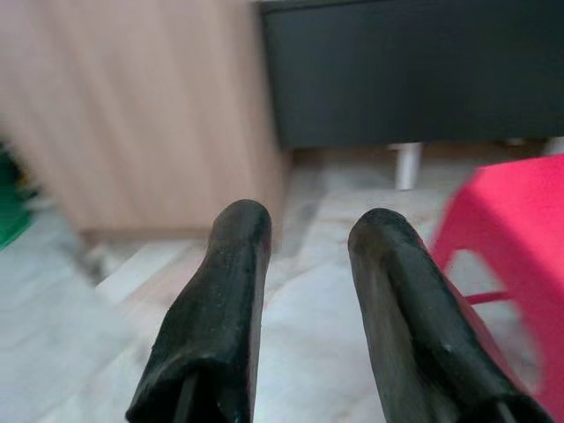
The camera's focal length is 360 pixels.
The distance from the camera to the spot at pixel column 460, row 126 is 87.9 cm.
Between the spot at pixel column 446, row 226 and the spot at pixel column 50, row 174, the one that comes first in depth is the spot at pixel column 446, row 226.
Of the spot at pixel column 276, row 159 and the spot at pixel column 293, row 310, the more distant from the viewpoint is the spot at pixel column 276, row 159.
The segment joining the spot at pixel column 276, row 159 and the spot at pixel column 293, row 310 has a length of 40.3 cm.
In camera coordinates, the spot at pixel column 63, row 279 has a depth of 98.8 cm.
The distance between the lens and the spot at pixel column 61, row 308 is 90.5 cm.
A straight line from the spot at pixel column 50, row 174 to the spot at pixel column 460, row 126 would be 102.9 cm long.
